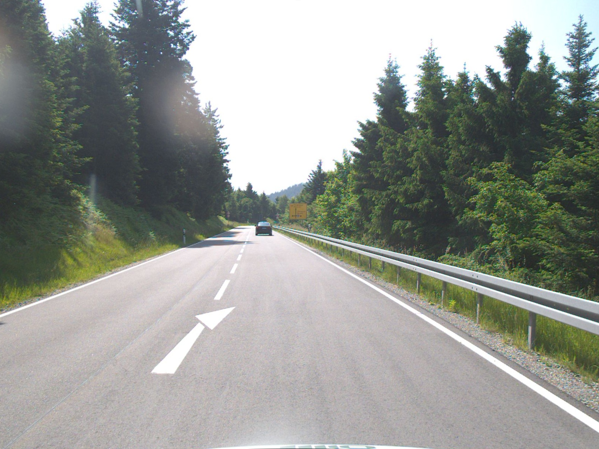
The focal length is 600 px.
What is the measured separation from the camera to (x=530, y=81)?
29665mm

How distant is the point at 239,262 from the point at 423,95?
22322 mm

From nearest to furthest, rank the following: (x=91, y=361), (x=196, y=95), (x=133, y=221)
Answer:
1. (x=91, y=361)
2. (x=133, y=221)
3. (x=196, y=95)

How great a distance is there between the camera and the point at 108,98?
135 ft

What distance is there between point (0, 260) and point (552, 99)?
25.4m

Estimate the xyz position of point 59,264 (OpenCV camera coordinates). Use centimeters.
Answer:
(-778, 125, 1958)

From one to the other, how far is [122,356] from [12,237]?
562 inches

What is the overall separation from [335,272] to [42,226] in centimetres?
1072

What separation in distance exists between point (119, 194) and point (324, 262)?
2735 cm

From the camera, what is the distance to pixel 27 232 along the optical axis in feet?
65.0

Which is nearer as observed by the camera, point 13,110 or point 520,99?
point 13,110

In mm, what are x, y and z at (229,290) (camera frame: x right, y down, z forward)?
(-1581, 1418, 13631)

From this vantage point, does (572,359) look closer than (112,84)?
Yes

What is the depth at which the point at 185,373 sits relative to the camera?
622 cm

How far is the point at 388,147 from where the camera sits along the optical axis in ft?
131

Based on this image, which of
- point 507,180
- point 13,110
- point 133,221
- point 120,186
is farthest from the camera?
point 120,186

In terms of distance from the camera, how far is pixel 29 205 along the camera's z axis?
19.8 m

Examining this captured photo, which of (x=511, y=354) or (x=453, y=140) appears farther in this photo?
(x=453, y=140)

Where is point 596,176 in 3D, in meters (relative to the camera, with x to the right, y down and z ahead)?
(9.33, -1.43, 19.07)

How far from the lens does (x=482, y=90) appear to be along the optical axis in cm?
3060

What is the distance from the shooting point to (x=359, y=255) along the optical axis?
2159 cm

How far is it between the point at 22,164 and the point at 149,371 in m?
15.6

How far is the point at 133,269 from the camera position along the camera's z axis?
20170mm
